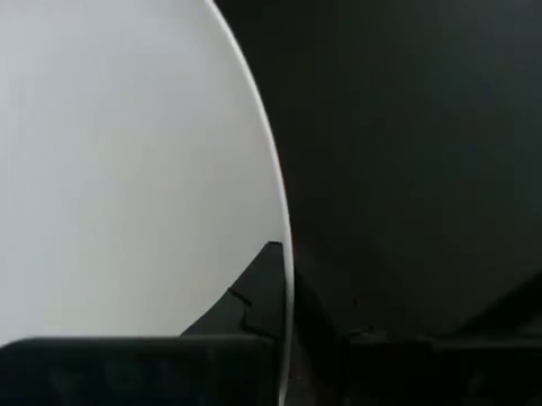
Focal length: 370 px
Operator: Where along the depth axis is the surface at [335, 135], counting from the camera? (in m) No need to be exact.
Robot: 0.27
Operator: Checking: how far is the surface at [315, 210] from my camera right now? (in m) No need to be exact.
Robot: 0.26
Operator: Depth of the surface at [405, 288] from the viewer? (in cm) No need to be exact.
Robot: 24
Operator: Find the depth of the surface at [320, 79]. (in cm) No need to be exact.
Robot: 28
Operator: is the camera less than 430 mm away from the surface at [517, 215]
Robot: yep
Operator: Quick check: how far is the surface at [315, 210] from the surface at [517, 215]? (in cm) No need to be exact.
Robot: 13
